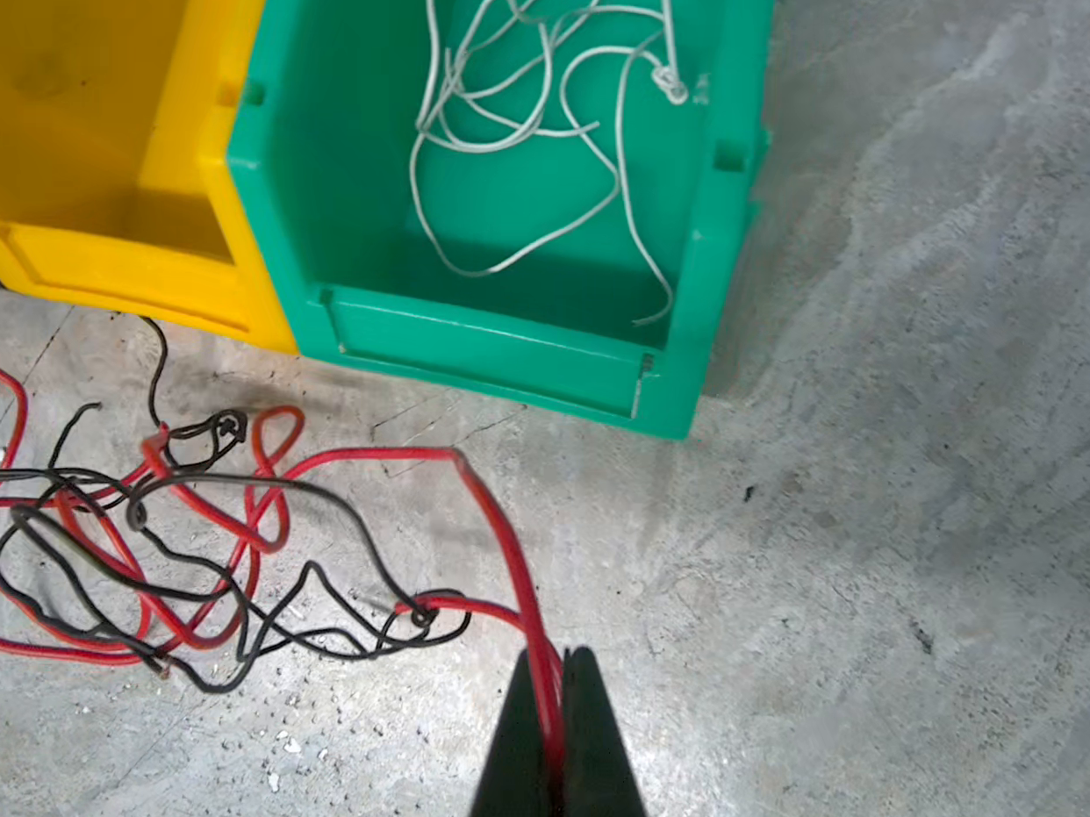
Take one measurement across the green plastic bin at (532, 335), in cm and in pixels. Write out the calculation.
Real size ≈ 12.1 cm
Opposite edges: (261, 22), (766, 136)
Apparent size = √((766 − 261)² + (136 − 22)²) = 518 px
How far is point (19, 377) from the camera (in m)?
0.24
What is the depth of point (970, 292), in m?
0.18
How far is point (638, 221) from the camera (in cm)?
19.9
